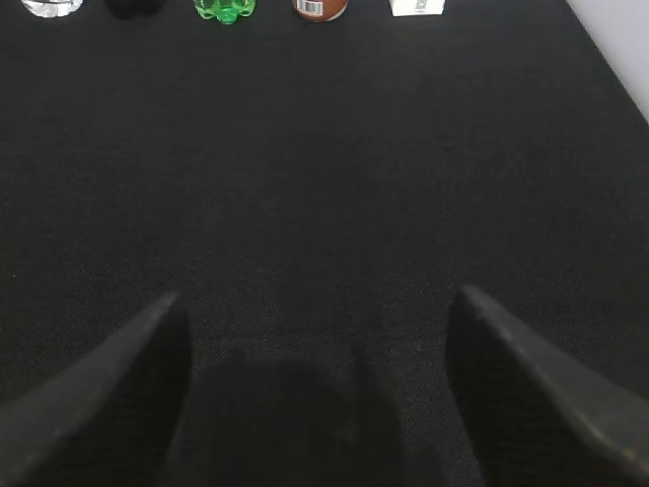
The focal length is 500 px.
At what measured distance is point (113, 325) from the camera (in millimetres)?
278

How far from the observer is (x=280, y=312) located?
11.13 inches

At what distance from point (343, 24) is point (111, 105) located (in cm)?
20.9

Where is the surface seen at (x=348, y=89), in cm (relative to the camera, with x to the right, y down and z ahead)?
(1.7, -10.7, 39.4)

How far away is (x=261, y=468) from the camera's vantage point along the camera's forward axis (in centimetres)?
23.6

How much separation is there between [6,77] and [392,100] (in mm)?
311

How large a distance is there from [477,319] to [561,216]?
0.25 metres

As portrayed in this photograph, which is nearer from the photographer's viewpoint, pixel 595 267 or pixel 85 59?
pixel 595 267

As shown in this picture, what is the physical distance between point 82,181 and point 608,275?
340mm

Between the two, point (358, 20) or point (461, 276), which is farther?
point (358, 20)

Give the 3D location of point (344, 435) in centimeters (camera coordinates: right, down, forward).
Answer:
(0.9, 10.3, 24.5)

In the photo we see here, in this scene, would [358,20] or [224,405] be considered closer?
[224,405]

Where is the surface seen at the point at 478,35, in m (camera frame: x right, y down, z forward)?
(0.132, -0.165, 0.436)

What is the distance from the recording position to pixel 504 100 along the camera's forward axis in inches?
15.18

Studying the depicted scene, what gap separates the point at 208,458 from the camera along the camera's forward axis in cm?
23.9

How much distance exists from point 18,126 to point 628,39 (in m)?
0.49

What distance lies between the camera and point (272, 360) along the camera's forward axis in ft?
0.88

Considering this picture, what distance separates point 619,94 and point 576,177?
3.99 inches

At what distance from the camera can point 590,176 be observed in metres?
0.34

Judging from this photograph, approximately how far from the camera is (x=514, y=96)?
0.39 meters

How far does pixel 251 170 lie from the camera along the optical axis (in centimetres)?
34.5
